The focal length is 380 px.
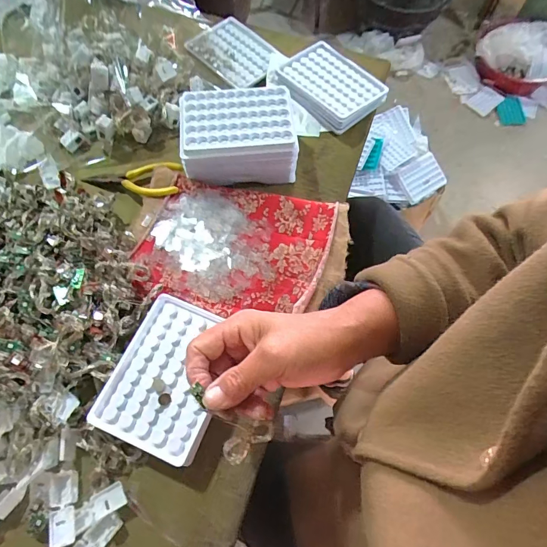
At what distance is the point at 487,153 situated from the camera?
1377 mm

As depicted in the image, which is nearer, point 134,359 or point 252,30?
point 134,359

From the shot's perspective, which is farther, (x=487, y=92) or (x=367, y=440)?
(x=487, y=92)

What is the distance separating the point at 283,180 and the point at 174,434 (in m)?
0.303

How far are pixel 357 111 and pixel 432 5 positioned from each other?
4.577ft

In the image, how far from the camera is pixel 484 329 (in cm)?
21.6

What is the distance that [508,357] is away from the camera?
20.6 centimetres

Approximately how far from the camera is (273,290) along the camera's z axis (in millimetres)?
398

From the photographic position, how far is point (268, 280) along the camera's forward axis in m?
0.401

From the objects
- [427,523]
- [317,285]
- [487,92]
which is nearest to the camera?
[427,523]

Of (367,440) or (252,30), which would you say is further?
(252,30)

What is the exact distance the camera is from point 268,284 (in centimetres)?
40.0

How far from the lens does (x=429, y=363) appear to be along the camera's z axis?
9.47 inches

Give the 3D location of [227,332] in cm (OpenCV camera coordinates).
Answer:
(-3.4, 4.4, 28.5)

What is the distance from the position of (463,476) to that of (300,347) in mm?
117

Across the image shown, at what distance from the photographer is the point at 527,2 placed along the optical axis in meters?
1.355

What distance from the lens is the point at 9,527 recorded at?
1.060 feet

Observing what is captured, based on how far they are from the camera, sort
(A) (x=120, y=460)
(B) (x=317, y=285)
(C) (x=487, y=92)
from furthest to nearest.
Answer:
(C) (x=487, y=92)
(B) (x=317, y=285)
(A) (x=120, y=460)

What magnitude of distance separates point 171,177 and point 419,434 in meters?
0.360

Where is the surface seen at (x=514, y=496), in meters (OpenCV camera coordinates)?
(0.113, 0.104, 0.177)

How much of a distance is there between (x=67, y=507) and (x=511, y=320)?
367mm

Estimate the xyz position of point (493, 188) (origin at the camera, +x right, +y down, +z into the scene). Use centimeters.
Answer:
(78.6, -30.3, 135.0)

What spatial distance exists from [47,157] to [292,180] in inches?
11.94
